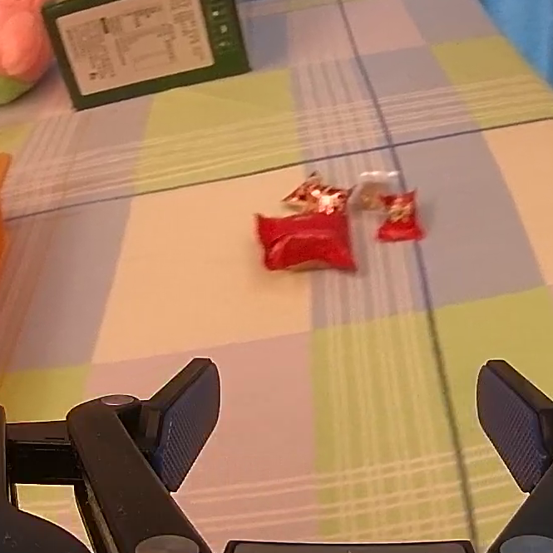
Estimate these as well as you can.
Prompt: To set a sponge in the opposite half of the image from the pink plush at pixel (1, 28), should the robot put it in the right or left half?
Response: right

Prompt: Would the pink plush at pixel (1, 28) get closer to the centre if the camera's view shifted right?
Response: no

